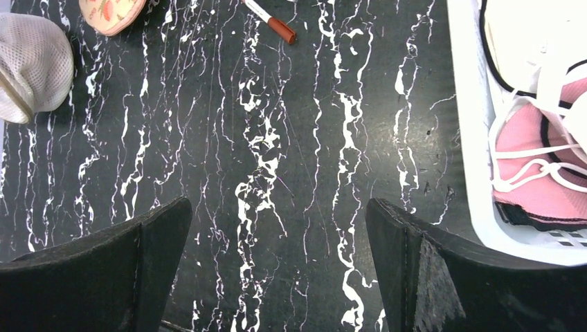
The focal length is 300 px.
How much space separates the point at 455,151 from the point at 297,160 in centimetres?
16.7

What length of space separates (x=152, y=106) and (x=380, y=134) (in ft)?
1.097

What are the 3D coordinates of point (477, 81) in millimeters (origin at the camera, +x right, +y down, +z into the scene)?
(123, -58, 198)

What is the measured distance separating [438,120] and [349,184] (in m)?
0.112

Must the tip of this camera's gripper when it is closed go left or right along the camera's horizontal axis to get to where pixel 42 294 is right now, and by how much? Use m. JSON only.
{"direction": "left", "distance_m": 0.041}

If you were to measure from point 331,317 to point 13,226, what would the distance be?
0.645m

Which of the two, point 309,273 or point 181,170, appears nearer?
point 309,273

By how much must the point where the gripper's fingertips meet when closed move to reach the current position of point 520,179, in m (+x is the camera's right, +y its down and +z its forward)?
(0.183, -0.009, 0.080)

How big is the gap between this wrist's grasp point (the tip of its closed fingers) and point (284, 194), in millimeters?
215

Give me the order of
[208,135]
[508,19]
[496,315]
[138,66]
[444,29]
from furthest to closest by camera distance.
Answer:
[138,66], [208,135], [444,29], [508,19], [496,315]

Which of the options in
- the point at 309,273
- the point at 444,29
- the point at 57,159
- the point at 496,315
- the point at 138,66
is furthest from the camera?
the point at 57,159

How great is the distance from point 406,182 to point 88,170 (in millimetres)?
500

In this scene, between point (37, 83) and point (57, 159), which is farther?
point (57, 159)

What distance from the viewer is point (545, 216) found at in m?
0.217

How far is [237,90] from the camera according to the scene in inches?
15.38

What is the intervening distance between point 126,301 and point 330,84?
0.304 meters

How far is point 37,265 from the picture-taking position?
0.062m

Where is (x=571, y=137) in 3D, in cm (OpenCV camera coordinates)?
(19.9, -2.3, 21.2)

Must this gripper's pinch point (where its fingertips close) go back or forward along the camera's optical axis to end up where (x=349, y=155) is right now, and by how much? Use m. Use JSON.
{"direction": "forward", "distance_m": 0.185}

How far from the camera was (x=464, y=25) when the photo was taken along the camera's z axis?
0.202 m

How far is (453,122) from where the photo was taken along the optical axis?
0.968 ft

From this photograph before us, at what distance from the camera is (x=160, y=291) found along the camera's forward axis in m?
0.112

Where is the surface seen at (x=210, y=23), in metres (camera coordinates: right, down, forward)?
(-0.115, -0.199, 0.409)

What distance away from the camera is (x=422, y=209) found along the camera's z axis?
305mm

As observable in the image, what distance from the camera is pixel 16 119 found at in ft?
1.657

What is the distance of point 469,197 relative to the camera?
20.2 centimetres

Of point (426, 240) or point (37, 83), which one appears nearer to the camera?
point (426, 240)
